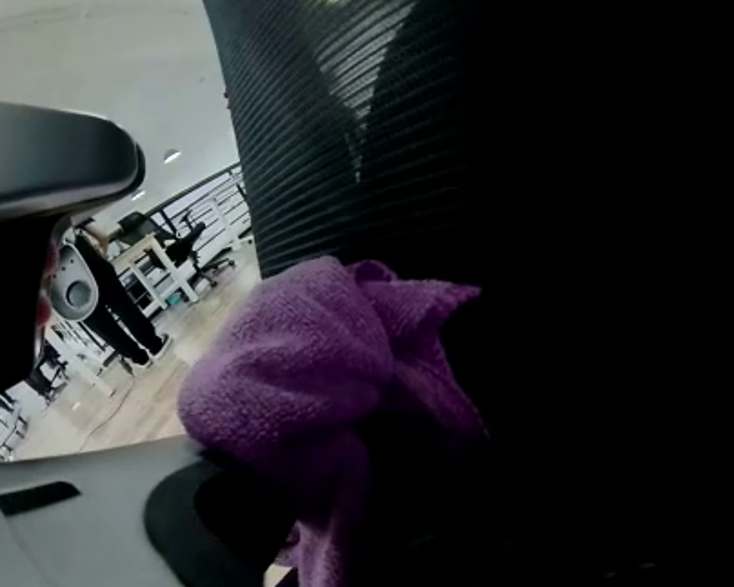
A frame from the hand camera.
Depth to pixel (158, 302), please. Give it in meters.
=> About 2.620 m
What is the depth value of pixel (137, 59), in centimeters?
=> About 223.0 cm
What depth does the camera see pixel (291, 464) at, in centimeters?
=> About 6.9 cm
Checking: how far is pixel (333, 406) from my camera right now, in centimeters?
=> About 7.3 cm
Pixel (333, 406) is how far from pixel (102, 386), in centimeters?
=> About 270.4 cm
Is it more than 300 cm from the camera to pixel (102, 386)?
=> No
